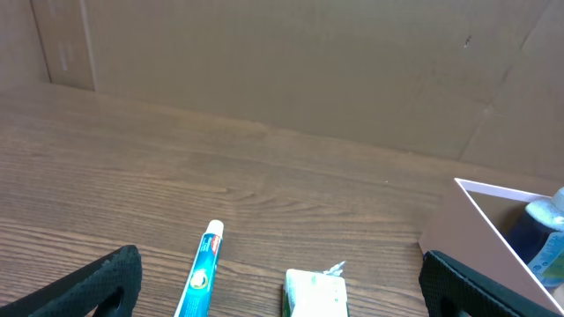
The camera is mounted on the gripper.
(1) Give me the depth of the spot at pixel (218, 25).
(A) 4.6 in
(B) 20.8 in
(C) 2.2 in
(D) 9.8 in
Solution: (B) 20.8 in
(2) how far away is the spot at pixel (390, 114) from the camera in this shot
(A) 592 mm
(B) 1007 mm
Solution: (A) 592 mm
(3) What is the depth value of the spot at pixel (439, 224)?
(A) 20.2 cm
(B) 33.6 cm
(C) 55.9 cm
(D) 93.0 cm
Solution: (B) 33.6 cm
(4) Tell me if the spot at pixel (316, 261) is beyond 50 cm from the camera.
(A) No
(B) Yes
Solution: (A) No
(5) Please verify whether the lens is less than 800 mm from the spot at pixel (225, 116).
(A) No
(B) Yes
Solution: (B) Yes
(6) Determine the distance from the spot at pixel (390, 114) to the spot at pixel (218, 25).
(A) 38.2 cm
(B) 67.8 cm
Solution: (A) 38.2 cm
